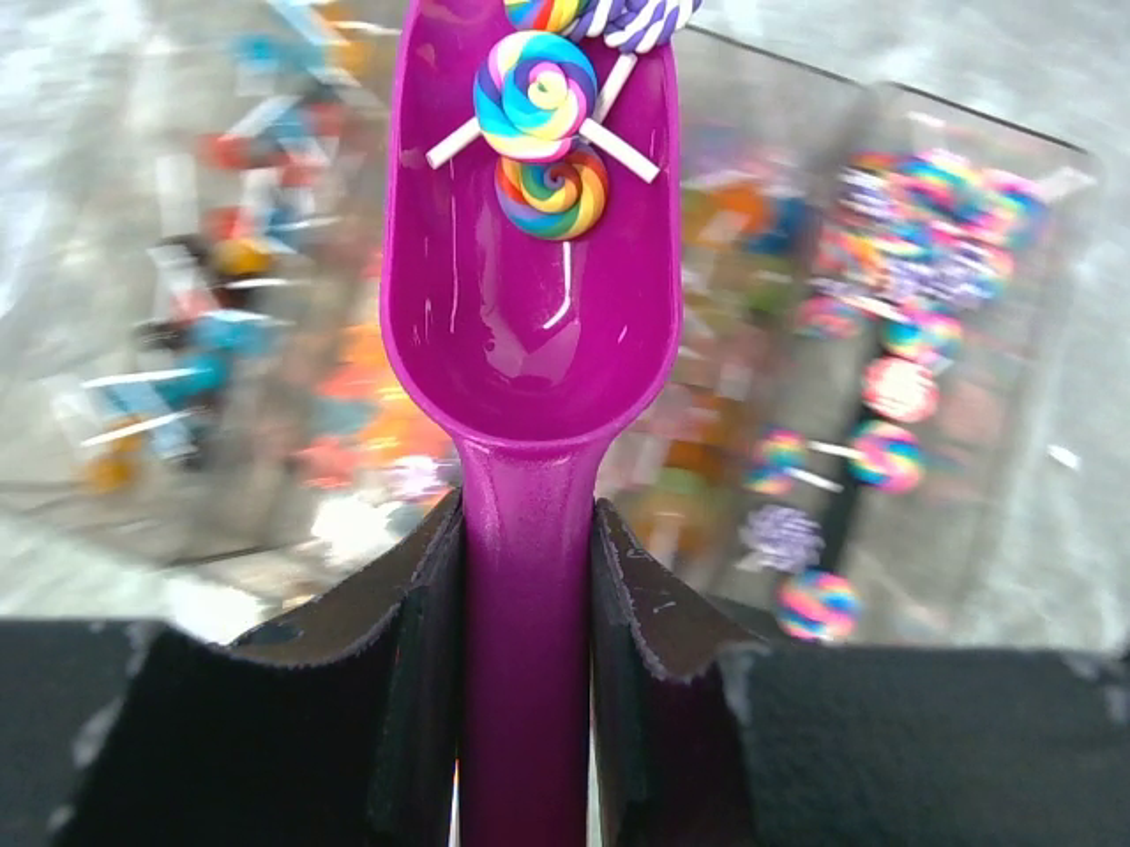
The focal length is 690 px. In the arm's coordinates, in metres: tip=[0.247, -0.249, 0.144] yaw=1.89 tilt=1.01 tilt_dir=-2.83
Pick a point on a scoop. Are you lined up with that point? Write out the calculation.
Scoop: pixel (532, 344)
Going straight down, the gripper lands at: (535, 510)
Gap right in the image: about -0.002 m
Gap up in the image: about 0.036 m
Image right, in the arm's axes = (cos(yaw), sin(yaw)) = (cos(1.89), sin(1.89)) = (-0.314, 0.949)
Image up, in the arm's axes = (-sin(yaw), cos(yaw)) = (-0.949, -0.314)
Move = gap right * image right + gap up * image up = -0.002 * (-0.314, 0.949) + 0.036 * (-0.949, -0.314) = (-0.034, -0.013) m
New position = tip + move = (0.247, -0.249) + (-0.034, -0.013) = (0.213, -0.262) m
Distance to move = sqrt((-0.034)^2 + (-0.013)^2) = 0.036 m
Lined up (within 0.02 m)? 0.036 >= 0.02, so no
